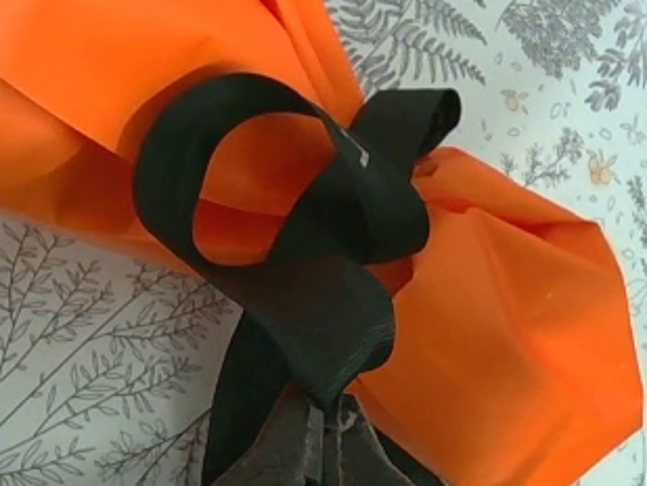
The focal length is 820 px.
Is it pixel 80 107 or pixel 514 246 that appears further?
pixel 514 246

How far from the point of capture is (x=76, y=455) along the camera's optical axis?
9.69 inches

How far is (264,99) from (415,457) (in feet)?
0.420

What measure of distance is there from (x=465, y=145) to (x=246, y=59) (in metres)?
0.176

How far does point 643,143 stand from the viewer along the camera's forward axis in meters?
0.451

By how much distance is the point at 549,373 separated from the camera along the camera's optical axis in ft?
0.943

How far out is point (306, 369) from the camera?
138mm

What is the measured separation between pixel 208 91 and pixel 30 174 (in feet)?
0.151

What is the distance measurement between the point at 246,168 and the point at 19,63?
73mm

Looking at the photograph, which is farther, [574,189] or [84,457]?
[574,189]

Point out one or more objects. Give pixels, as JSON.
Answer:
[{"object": "ribbon", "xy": [283, 258]}]

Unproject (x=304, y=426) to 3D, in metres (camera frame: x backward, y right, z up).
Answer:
(-0.119, -0.003, -0.027)

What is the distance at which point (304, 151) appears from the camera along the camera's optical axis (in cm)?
23.6

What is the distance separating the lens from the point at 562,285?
29.5 cm

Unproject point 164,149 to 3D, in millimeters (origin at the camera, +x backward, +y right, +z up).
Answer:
(-197, -38, 22)

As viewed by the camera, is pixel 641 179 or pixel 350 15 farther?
pixel 641 179

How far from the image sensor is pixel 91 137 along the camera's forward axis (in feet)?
0.608

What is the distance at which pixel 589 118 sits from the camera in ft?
1.393
